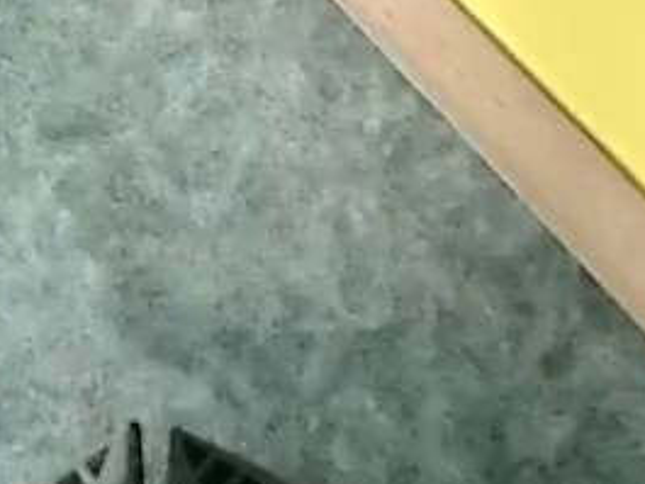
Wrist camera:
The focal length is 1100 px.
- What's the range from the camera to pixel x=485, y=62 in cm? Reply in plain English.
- I'd say 15.7 centimeters.
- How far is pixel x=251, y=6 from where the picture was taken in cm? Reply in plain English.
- The depth is 17.2 centimeters.
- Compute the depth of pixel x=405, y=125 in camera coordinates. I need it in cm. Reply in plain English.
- It's roughly 16.4 centimeters from the lens.
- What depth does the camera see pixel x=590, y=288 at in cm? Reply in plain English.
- Roughly 15.4 centimeters.
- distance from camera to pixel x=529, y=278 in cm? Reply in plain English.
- Looks like 15.5 centimeters.
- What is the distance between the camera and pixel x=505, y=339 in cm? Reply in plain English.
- 15.4 centimeters.
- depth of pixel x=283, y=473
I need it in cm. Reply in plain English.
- Roughly 15.4 centimeters from the viewpoint.
